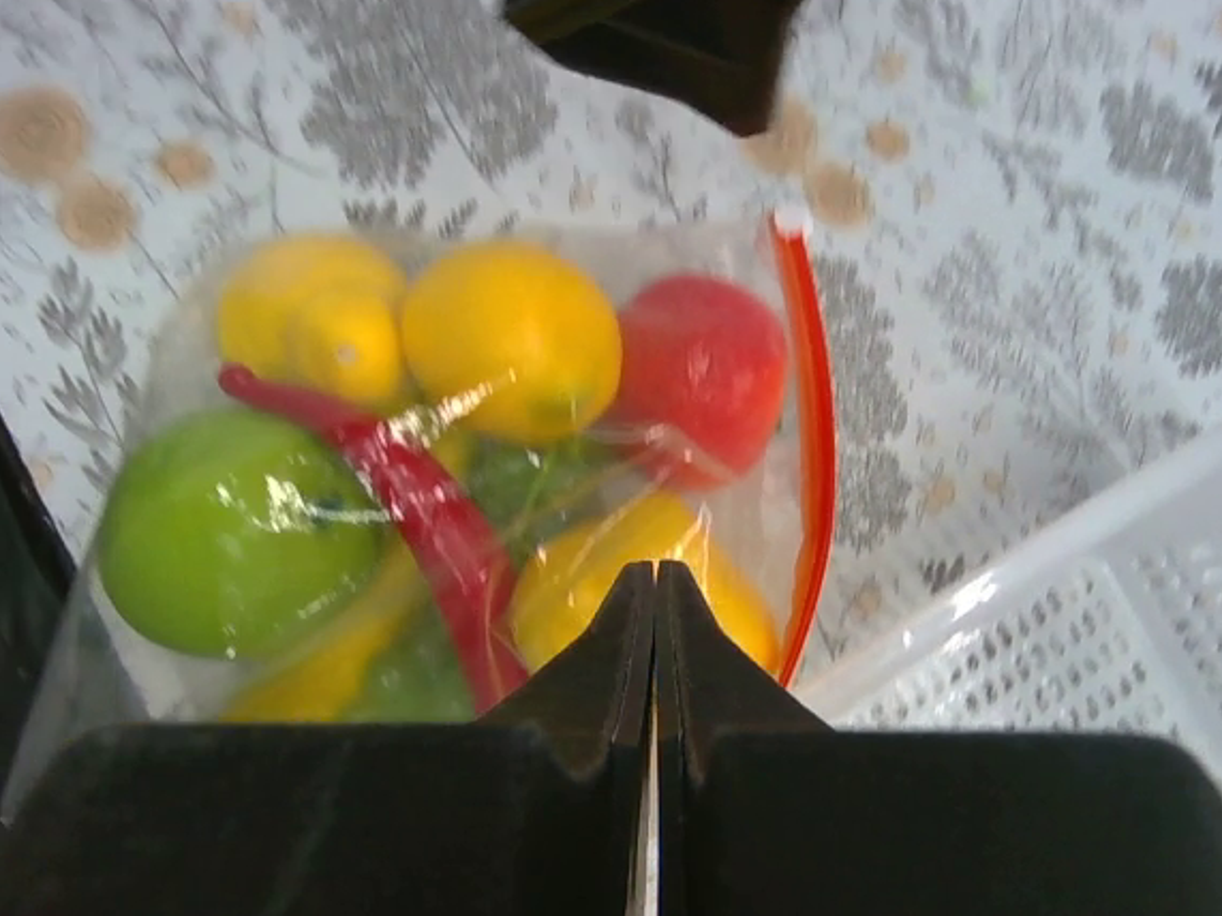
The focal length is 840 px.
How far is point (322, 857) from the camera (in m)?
0.031
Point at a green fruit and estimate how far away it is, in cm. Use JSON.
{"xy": [238, 533], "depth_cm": 23.3}
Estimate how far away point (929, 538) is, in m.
0.368
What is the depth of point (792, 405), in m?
0.363
